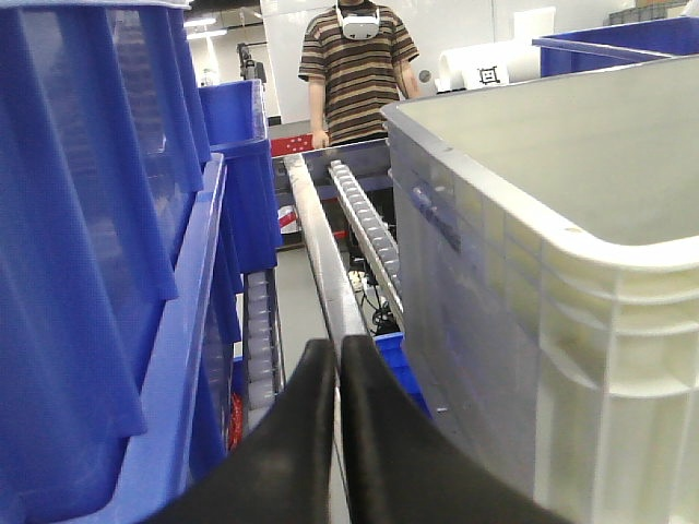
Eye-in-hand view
distance between the surface at [134, 477] and the surface at [320, 443]: 14.9 cm
the surface at [409, 276] to the surface at [44, 186] dist: 30.0 cm
distance the surface at [535, 151] to the surface at [32, 377]: 40.1 cm
